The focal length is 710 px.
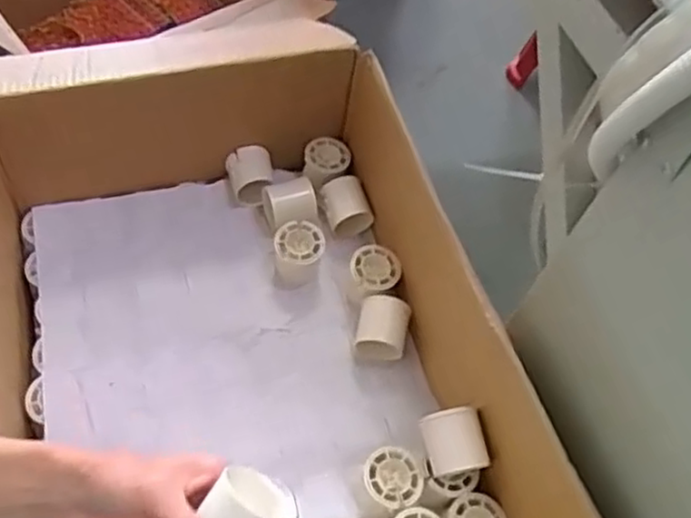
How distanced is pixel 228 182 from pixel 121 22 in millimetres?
615

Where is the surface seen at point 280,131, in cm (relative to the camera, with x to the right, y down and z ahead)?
(-8.0, -15.4, 84.7)

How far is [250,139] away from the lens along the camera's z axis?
84.3 centimetres

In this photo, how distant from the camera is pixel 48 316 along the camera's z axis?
74.4 centimetres

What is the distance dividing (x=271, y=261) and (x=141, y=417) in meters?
0.238

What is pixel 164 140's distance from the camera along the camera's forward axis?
2.652 feet

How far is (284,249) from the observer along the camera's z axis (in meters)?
0.778

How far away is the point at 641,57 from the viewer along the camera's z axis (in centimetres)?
44.6

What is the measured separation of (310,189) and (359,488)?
0.342 m

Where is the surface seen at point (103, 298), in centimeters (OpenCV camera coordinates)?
(-26.6, 4.3, 76.1)

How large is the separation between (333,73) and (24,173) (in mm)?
371

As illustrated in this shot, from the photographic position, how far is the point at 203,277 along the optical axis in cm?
79.2

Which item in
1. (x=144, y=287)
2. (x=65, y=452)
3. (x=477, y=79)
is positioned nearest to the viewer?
(x=65, y=452)

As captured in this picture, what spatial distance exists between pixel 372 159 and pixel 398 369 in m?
0.243

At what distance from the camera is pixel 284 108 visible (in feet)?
2.680

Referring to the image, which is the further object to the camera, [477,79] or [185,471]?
[477,79]

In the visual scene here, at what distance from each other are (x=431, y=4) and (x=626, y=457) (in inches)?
45.93

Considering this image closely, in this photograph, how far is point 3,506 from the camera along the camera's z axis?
428 mm

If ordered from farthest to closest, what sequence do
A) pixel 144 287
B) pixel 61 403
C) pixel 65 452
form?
pixel 144 287, pixel 61 403, pixel 65 452

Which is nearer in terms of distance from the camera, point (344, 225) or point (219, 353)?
point (219, 353)

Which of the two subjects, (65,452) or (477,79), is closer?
(65,452)

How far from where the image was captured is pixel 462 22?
5.314 ft

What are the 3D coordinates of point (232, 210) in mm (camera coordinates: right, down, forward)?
(-138, -60, 853)
